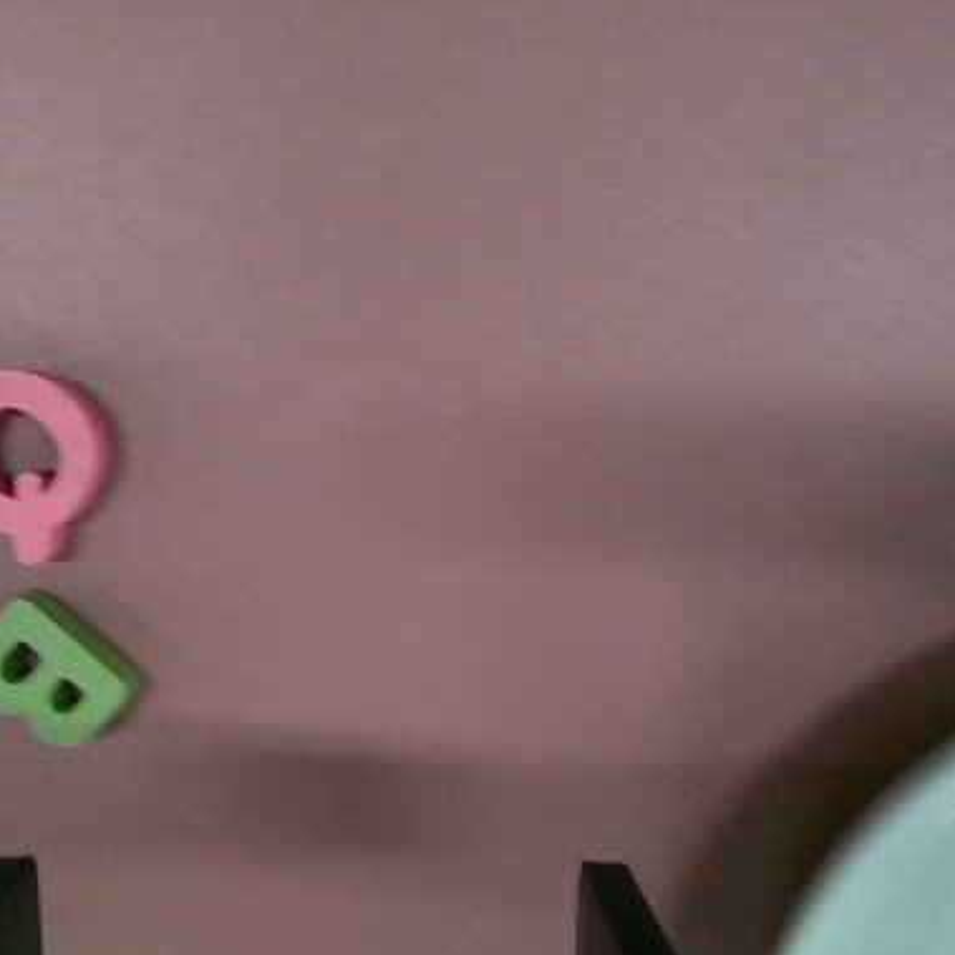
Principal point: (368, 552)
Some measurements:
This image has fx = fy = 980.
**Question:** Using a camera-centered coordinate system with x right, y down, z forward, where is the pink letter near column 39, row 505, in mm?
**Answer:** (-66, -10, 196)

